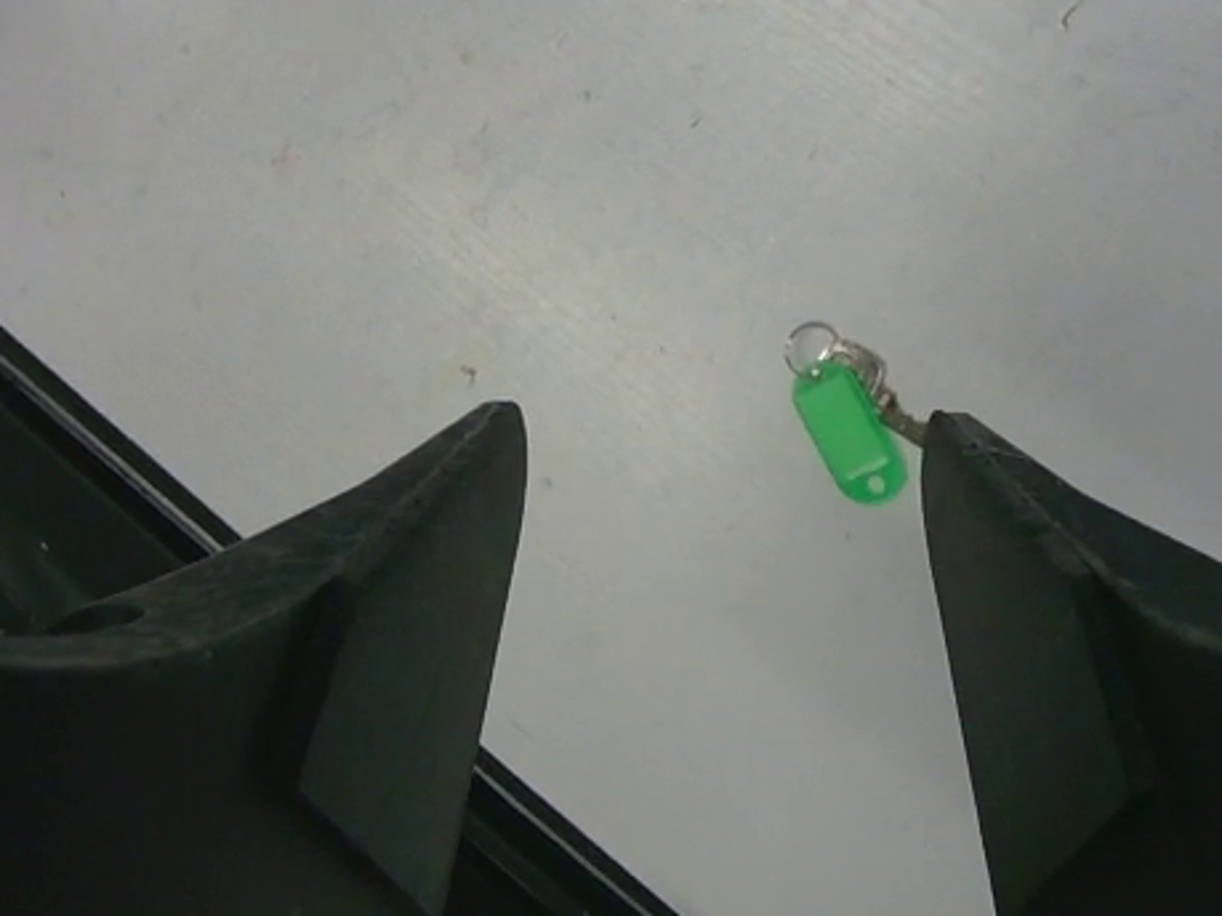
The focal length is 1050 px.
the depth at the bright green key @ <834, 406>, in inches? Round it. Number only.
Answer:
13
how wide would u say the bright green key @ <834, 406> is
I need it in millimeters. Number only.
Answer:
21
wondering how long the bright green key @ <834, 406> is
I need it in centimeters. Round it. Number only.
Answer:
5
